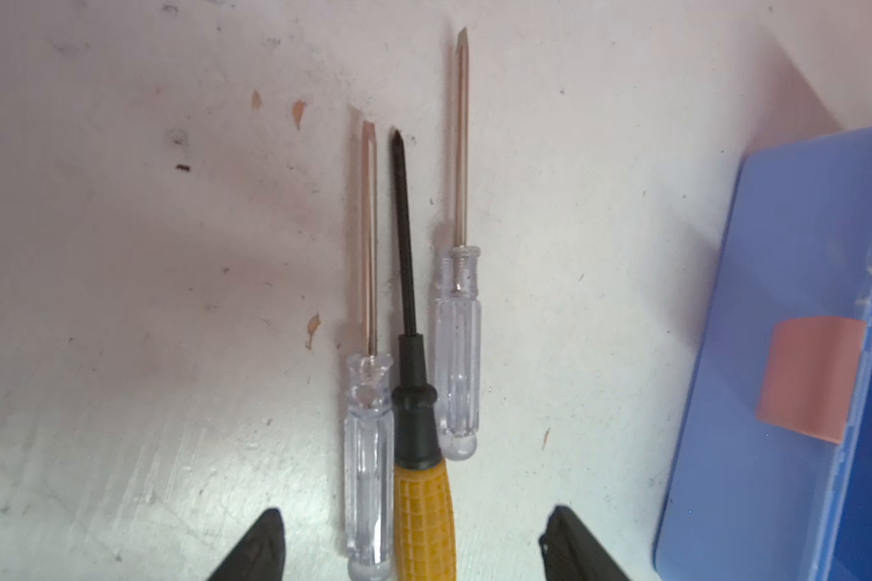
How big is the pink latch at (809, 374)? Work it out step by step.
Actual span ≈ 4.7 cm
Edges: (798, 432), (822, 316)
Span in the image = √((822 - 798)² + (432 - 316)²) = 118 px
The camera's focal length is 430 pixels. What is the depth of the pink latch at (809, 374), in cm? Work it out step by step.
Distance = focal length · actual span / span in the image = 430 · 4.7 / 118 = 17.1 cm
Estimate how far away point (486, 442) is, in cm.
18.1
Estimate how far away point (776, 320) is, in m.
0.221
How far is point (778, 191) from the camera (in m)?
0.237
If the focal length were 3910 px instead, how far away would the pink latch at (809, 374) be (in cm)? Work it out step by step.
Distance = focal length · actual span / span in the image = 3910 · 4.7 / 118 = 155.7 cm
